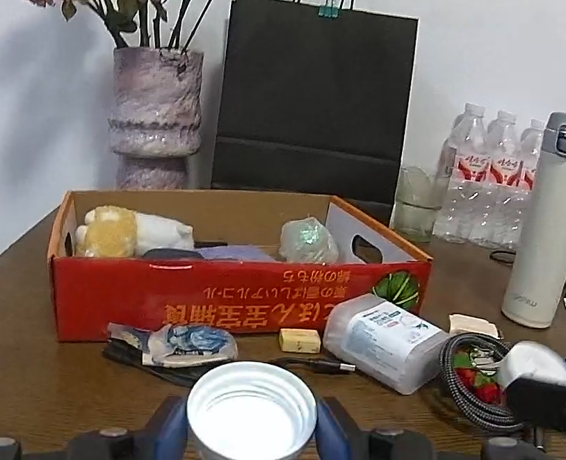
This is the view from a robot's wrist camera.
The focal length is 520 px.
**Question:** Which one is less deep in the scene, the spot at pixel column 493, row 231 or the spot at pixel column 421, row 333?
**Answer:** spot at pixel column 421, row 333

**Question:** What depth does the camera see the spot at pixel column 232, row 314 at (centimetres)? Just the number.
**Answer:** 41.2

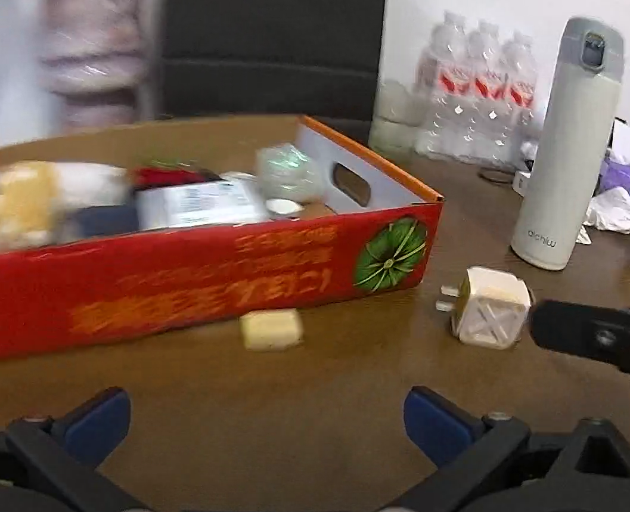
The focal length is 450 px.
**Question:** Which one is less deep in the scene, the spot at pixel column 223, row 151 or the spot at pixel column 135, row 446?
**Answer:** spot at pixel column 135, row 446

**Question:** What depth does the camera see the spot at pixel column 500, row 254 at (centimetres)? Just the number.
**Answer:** 40.2

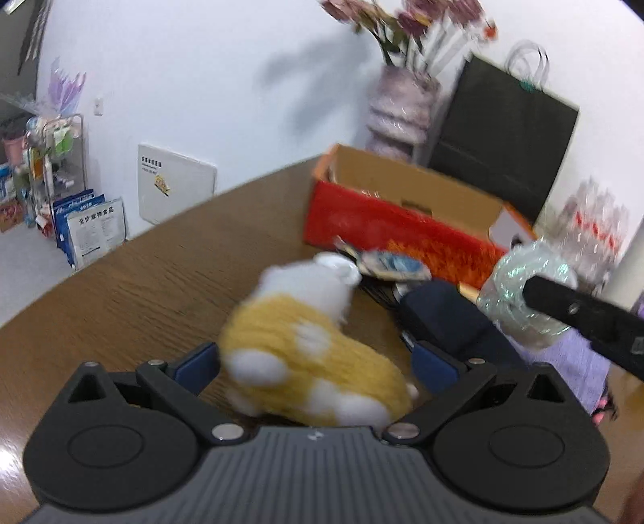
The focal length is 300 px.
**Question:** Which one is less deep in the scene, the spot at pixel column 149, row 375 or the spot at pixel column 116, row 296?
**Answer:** spot at pixel column 149, row 375

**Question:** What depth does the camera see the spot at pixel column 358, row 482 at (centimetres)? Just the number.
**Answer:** 4.4

